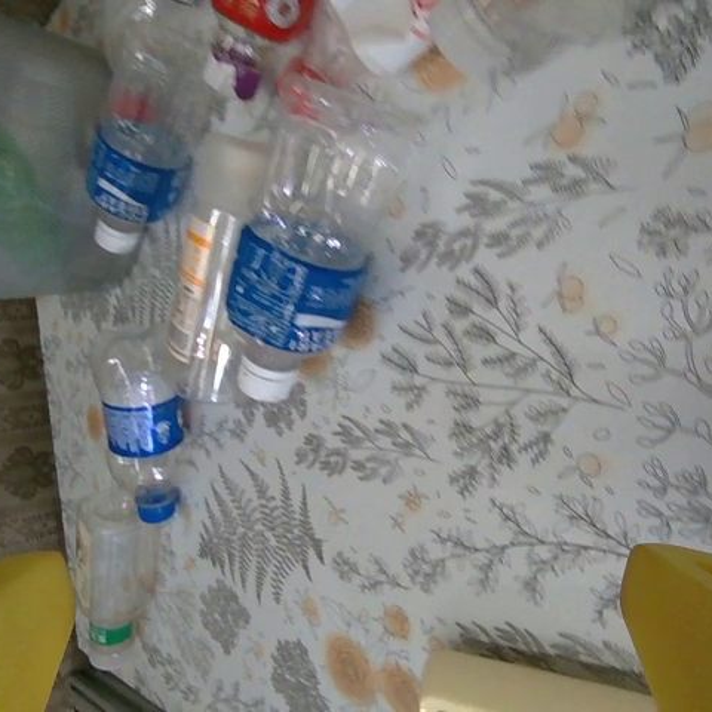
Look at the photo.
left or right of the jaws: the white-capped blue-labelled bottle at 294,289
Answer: Left.
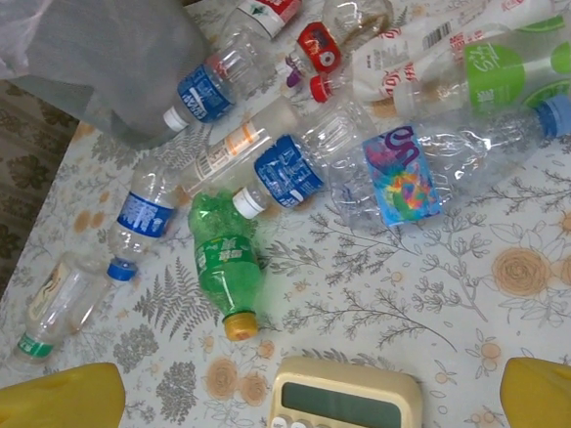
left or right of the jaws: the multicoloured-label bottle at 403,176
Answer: Right.
